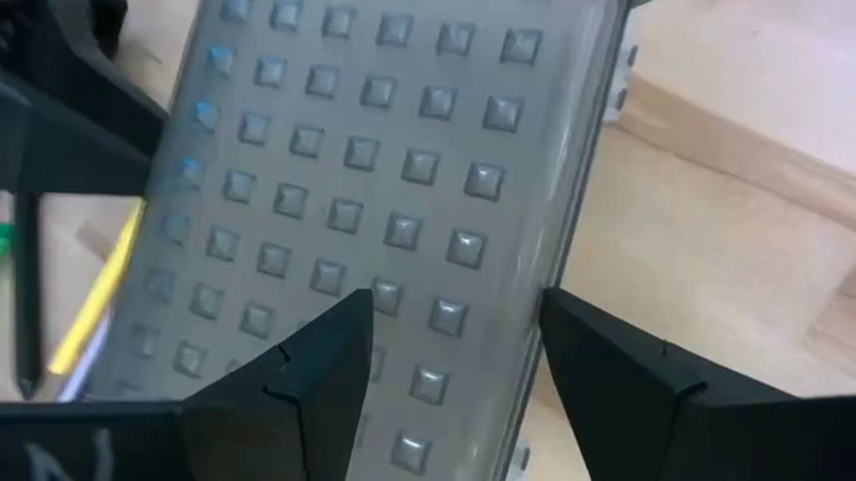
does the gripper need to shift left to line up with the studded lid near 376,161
Yes.

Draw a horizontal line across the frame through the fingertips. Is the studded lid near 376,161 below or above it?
Above.

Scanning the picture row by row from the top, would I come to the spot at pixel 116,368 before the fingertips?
No.

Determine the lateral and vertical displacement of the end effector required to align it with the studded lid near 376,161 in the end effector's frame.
Left: 1.0 inches, then up: 1.3 inches.

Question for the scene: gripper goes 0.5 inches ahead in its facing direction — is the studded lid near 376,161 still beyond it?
Yes.

